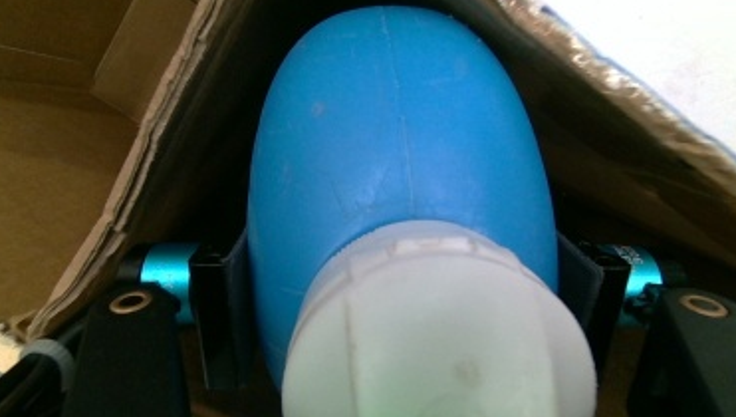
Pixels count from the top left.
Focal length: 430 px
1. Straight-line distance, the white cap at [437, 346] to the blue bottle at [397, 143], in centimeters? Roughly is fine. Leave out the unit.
4
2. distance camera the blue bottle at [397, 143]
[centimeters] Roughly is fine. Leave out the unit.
8
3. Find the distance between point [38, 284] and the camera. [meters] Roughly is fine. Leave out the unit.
0.09
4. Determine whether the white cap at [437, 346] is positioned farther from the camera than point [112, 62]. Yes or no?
no
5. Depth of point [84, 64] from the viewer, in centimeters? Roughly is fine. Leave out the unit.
21
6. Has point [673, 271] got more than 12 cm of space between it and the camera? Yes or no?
no
